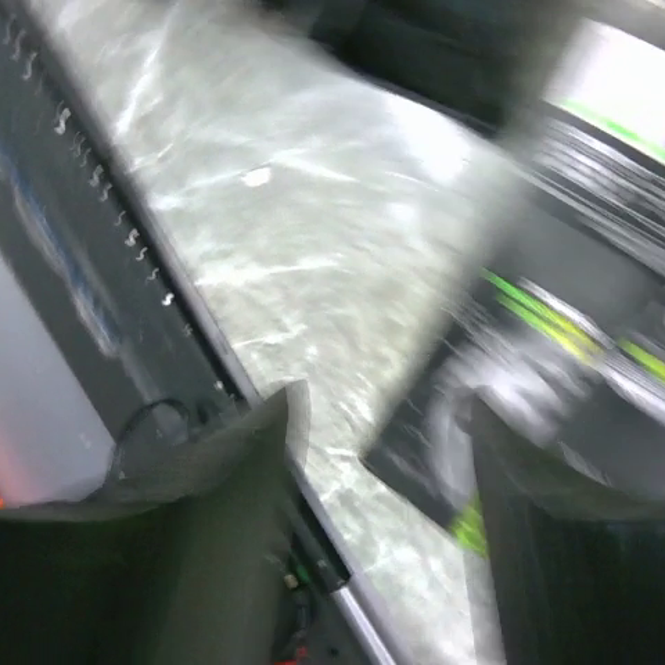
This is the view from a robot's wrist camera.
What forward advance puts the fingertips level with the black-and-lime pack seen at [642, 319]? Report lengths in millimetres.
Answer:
That'd be 23 mm.
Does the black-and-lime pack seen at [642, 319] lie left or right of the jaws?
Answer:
From what I can see, right.
